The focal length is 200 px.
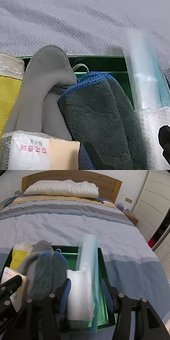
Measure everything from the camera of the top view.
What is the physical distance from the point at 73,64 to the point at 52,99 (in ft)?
0.29

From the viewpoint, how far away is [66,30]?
1.043 feet

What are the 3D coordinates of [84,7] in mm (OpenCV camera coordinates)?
(5, -154, 381)

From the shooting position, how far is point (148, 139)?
20.6 centimetres

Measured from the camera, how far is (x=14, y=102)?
0.17m

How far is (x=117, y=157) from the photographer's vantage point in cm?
15.8

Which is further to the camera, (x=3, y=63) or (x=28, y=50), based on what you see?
(x=28, y=50)

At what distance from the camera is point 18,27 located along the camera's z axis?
0.961ft

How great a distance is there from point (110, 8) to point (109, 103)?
297 millimetres

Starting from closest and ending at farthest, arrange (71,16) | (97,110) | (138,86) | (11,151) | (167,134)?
1. (11,151)
2. (167,134)
3. (97,110)
4. (138,86)
5. (71,16)

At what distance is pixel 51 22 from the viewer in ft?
1.05

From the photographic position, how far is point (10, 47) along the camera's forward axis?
26.4cm

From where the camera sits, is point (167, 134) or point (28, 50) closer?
point (167, 134)

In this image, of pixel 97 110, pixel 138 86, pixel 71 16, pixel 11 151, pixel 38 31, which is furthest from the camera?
pixel 71 16

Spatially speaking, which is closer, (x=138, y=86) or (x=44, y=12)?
(x=138, y=86)

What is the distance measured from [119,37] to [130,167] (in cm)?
24.8

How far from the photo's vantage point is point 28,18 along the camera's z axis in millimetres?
313

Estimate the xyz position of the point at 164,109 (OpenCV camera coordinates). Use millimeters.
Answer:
(99, 27, 230)

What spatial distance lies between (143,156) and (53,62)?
0.13 metres

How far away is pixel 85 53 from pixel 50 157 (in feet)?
0.67

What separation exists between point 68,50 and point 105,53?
61 mm

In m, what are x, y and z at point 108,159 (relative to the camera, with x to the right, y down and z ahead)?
(0.022, 0.060, 0.156)

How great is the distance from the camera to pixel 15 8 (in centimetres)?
32.3
